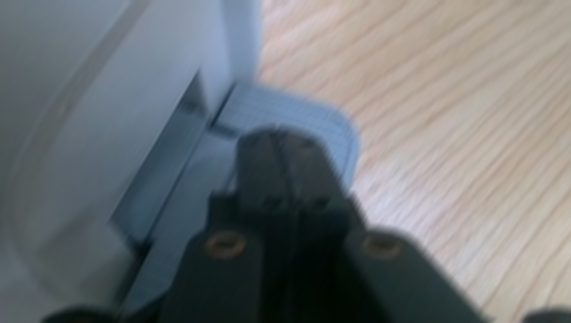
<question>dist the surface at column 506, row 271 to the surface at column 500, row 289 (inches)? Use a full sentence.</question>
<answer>Between the surface at column 506, row 271 and the surface at column 500, row 289, the distance is 0.2 inches.</answer>
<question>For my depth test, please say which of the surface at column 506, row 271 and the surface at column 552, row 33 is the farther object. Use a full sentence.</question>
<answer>In terms of distance to the camera, between the surface at column 506, row 271 and the surface at column 552, row 33 the larger belongs to the surface at column 552, row 33.</answer>
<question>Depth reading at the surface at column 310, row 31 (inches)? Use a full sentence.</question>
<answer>The estimated depth of the surface at column 310, row 31 from the camera is 6.5 inches.</answer>
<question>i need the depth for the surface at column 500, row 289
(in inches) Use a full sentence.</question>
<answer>Measured from the camera, the surface at column 500, row 289 is 4.8 inches away.</answer>
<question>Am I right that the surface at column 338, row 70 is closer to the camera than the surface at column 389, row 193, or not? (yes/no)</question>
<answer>no</answer>
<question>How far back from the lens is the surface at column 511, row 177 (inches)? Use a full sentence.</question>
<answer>The range from the camera to the surface at column 511, row 177 is 5.4 inches.</answer>
